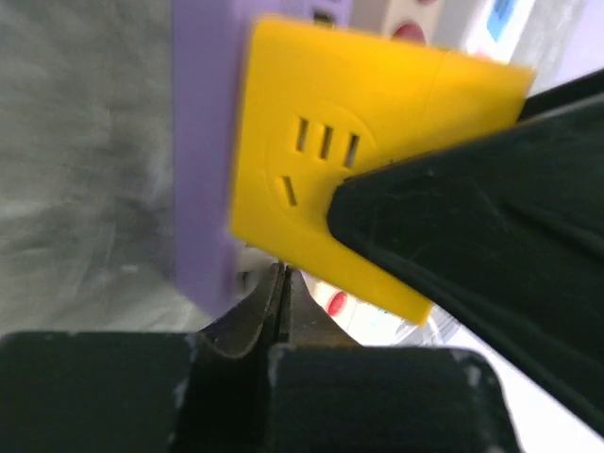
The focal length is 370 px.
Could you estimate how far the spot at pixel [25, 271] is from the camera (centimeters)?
The spot at pixel [25, 271] sits about 11.1 cm away.

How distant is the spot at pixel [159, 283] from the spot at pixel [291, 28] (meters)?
About 0.111 m, straight-line.

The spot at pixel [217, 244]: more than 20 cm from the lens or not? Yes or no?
no

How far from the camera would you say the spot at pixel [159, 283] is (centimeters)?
15.0 cm or so.

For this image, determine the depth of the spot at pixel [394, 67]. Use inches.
The spot at pixel [394, 67] sits about 2.8 in away.

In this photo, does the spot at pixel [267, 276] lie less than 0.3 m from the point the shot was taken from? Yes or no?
yes

